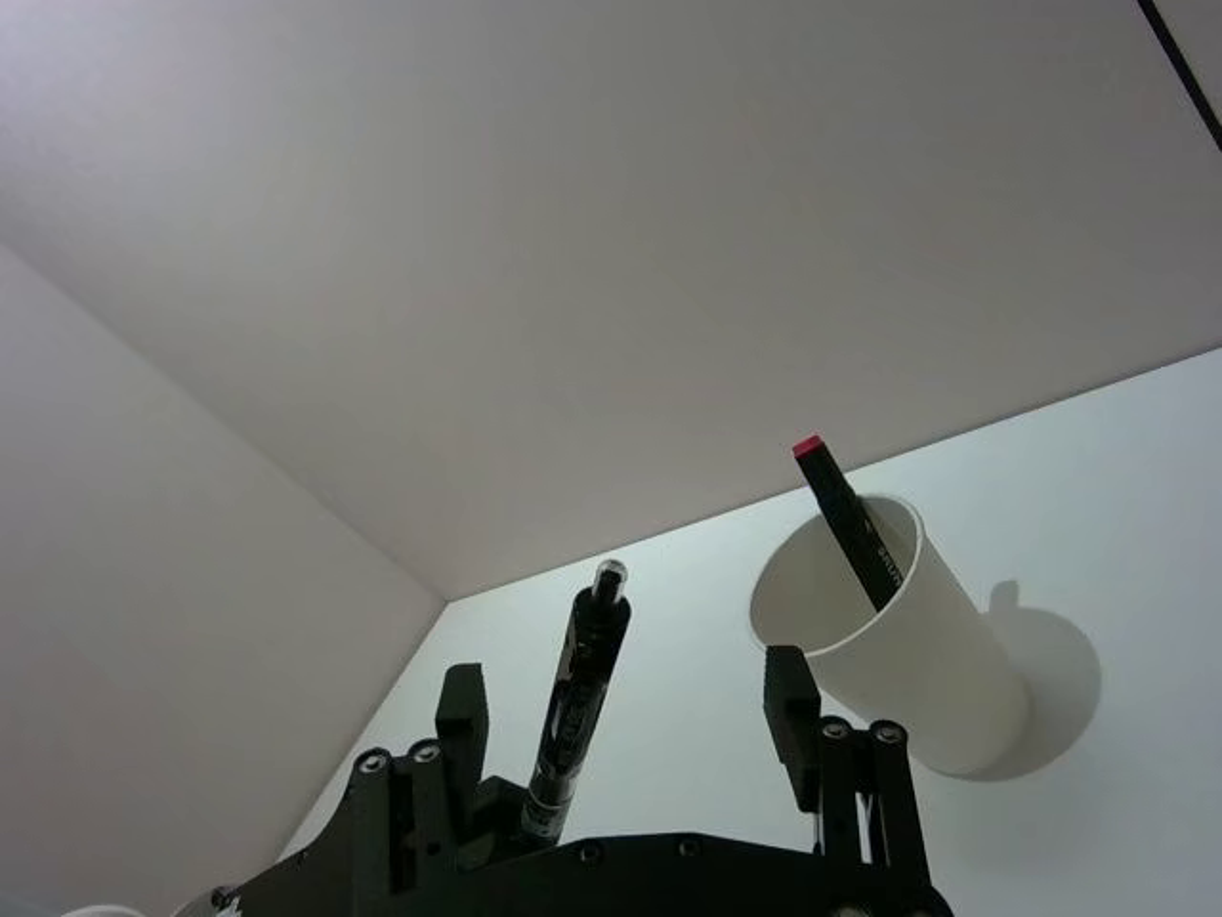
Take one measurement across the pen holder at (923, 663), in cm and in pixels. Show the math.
Actual size ≈ 13.0 cm
Edge pixels: (789, 536), (1024, 720)
Size in pixels = √((1024 − 789)² + (720 − 536)²) = 298 px
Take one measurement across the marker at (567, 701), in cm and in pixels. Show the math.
Actual size ≈ 1.2 cm
Edge pixels: (550, 697), (600, 709)
Size in pixels = √((600 − 550)² + (709 − 697)²) = 51 px
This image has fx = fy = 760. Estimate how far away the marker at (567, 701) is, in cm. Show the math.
Depth = focal length × actual size / size in pixels = 760 × 1.2 / 51 = 17.9 cm
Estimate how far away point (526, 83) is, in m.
0.469
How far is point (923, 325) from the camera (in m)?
0.477
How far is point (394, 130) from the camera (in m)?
0.532
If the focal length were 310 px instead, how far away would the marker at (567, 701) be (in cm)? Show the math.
Depth = focal length × actual size / size in pixels = 310 × 1.2 / 51 = 7.3 cm
